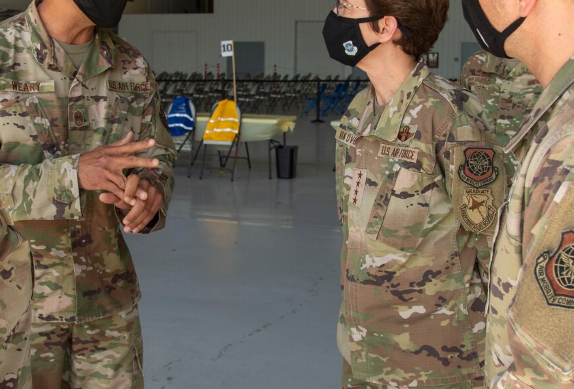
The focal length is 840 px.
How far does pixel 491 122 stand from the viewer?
16.9 feet

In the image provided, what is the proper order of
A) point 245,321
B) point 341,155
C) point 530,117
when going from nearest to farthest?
point 530,117, point 341,155, point 245,321

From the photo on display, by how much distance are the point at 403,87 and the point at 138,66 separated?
32.2 inches

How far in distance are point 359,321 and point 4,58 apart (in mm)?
1165

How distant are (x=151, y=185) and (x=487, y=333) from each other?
112cm

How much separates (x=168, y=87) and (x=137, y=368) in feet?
72.8

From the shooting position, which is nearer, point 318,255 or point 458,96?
point 458,96

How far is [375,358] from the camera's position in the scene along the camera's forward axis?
2.09 m

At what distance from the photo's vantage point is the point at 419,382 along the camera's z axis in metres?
2.06

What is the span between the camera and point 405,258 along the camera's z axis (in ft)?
6.79

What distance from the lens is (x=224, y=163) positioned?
10140 mm

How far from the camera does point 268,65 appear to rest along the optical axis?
27.5m

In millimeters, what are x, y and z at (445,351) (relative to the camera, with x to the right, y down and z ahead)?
(385, 378, 2080)

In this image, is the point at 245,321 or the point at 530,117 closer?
the point at 530,117

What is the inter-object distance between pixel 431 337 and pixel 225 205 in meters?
6.06

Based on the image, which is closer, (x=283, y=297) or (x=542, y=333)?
(x=542, y=333)

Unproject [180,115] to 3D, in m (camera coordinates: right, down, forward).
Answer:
(-1.27, -0.95, 9.90)

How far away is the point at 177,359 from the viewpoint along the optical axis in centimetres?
399

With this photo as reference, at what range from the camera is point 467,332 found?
6.96 ft

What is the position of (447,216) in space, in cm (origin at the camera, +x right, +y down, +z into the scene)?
(39, 5, 209)

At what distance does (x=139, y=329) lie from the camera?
7.48 ft

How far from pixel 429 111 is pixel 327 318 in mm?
2738

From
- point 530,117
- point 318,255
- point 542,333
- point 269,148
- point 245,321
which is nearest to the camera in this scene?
point 542,333
